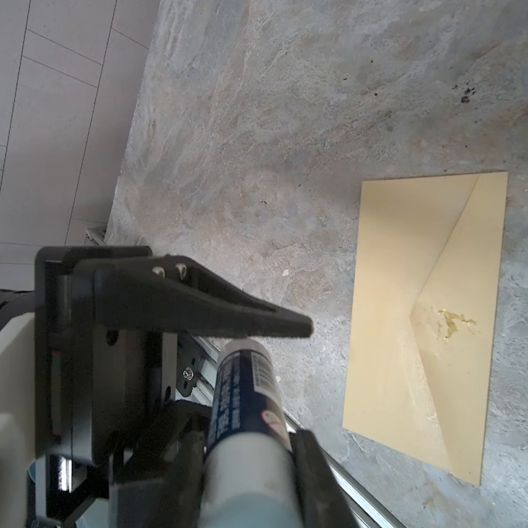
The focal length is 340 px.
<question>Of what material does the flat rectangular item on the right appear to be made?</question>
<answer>Most likely paper.</answer>
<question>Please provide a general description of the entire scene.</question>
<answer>A black gripper is positioned above a mottled grey surface, with a white and dark blue tube-shaped item close to its jaws. A pale yellow envelope lies on the surface to the right. A floor with visible seams can be seen in the upper left corner.</answer>
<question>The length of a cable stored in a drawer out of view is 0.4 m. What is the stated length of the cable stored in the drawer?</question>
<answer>The stated length of the cable is 0.4 m.</answer>
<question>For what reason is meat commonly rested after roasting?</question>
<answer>Resting allows the meat to retain more of its juices when it is carved.</answer>
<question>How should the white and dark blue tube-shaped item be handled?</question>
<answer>It should be gripped gently but securely around its body, without excessive squeezing.</answer>
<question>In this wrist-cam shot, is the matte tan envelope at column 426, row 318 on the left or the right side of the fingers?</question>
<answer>Measured against the claw, the matte tan envelope at column 426, row 318 lies right.</answer>
